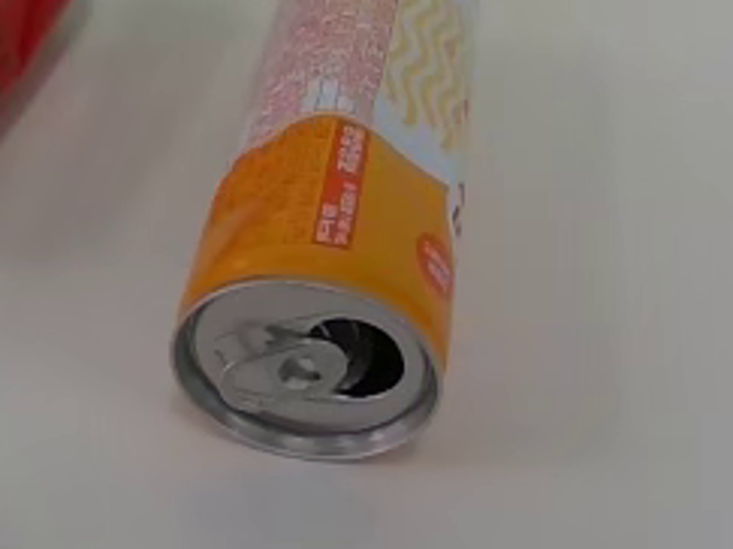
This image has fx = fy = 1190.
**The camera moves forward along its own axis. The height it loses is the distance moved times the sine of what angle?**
approximately 47°

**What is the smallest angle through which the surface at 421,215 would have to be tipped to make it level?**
approximately 35°

